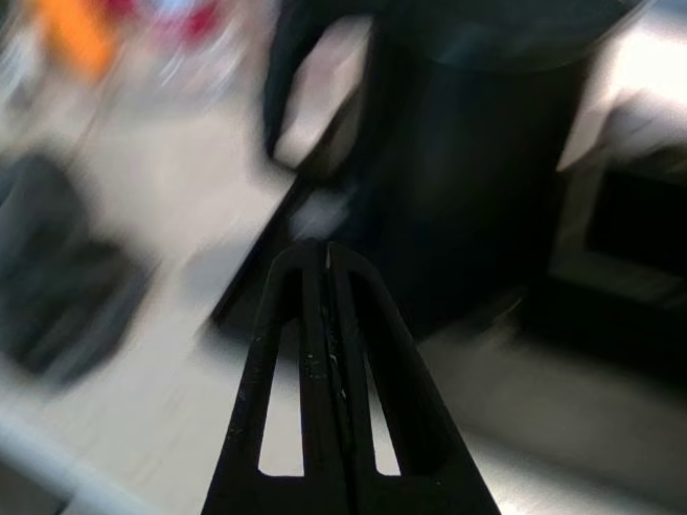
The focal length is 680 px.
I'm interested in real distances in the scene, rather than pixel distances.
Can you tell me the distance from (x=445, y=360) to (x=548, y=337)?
62mm

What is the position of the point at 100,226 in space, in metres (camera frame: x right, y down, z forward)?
(-0.161, -0.021, 0.434)

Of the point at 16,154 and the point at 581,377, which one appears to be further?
the point at 16,154

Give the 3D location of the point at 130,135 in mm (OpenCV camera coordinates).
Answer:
(-163, -93, 503)

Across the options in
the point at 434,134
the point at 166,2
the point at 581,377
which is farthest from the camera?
the point at 166,2

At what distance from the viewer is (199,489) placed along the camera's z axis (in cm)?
35.1

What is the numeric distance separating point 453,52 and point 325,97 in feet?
0.777

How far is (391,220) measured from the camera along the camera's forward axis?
1.285 ft

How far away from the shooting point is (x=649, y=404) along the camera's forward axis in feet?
1.266

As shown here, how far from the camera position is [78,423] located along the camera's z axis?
0.368 meters

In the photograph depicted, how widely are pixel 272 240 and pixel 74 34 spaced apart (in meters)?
0.269

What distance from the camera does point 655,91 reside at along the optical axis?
1.791 feet

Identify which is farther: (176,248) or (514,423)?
(176,248)

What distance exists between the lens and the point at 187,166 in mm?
485

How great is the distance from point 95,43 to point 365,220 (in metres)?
0.302

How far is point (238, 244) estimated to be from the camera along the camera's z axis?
0.444m

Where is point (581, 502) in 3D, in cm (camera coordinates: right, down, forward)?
(12.1, 12.6, 35.5)

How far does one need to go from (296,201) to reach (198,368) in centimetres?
13.5

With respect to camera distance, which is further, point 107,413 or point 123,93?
point 123,93

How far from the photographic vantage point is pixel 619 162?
420 mm

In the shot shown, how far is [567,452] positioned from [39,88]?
1.503 ft

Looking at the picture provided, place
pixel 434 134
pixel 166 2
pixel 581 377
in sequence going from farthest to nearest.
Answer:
pixel 166 2 → pixel 581 377 → pixel 434 134

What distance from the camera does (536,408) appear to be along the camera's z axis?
38.2 cm
